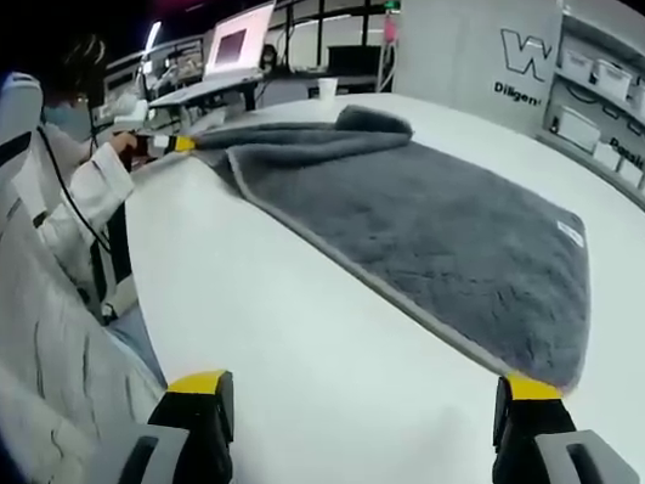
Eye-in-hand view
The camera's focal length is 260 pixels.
pixel (252,354) z distance from camera (centimetres): 15.8
camera range to pixel (357,176) (centimetres): 33.5
depth gap pixel (469,88) vs pixel (287,427) (centimetres): 189.2
